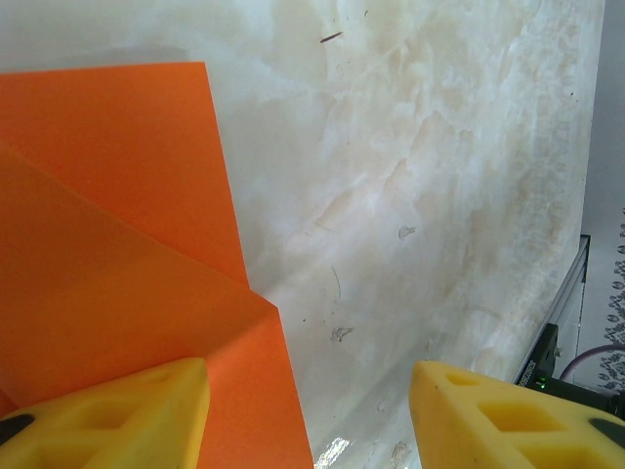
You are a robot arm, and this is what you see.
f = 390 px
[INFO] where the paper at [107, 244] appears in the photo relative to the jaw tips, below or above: above
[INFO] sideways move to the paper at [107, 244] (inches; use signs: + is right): -1.6
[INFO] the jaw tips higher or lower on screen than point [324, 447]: higher
